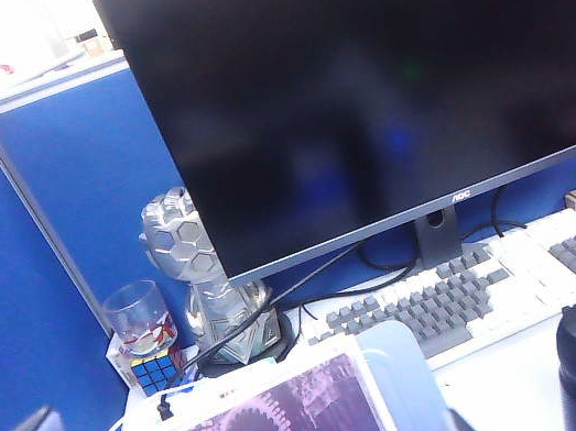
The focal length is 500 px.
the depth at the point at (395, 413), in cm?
Roughly 34.5 centimetres.

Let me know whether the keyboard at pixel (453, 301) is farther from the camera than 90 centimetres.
nope

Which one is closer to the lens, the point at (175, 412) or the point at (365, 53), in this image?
The point at (365, 53) sits closer.

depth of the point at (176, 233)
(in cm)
Somewhere near 63.5 centimetres.

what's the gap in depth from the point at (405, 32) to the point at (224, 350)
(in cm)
It's 16.2 centimetres farther away.

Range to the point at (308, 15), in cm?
Around 50.4 centimetres.

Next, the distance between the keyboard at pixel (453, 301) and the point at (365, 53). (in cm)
My estimate is 34.1 centimetres.

